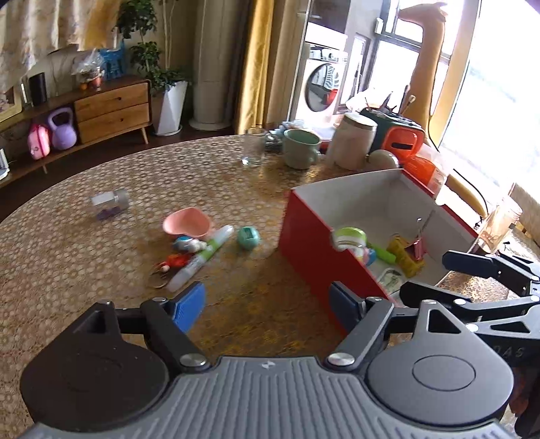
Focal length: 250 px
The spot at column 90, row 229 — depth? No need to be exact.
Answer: 36 cm, roughly.
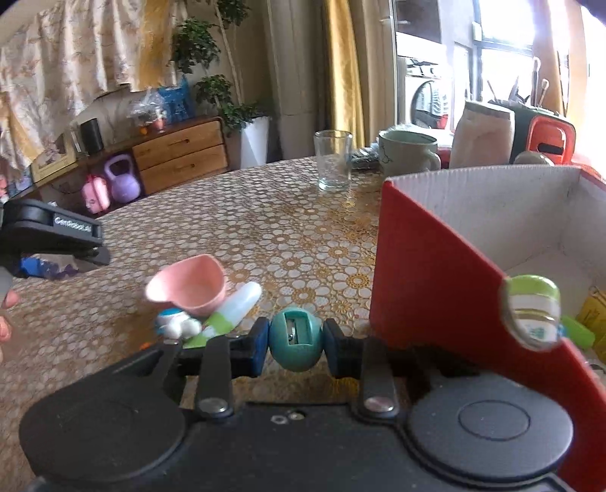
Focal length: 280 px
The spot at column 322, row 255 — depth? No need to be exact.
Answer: 27 cm, roughly.
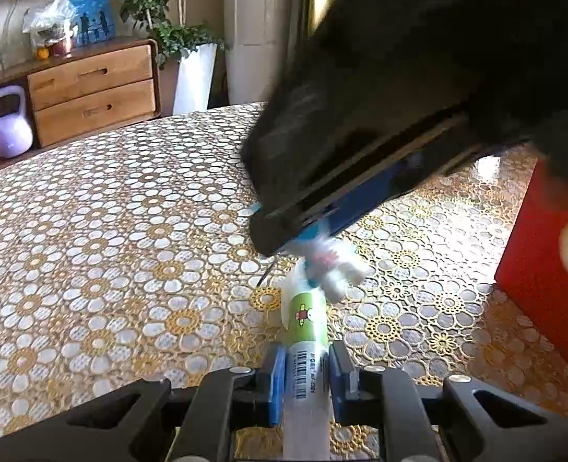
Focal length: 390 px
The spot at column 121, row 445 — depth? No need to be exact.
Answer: 6 cm, roughly.
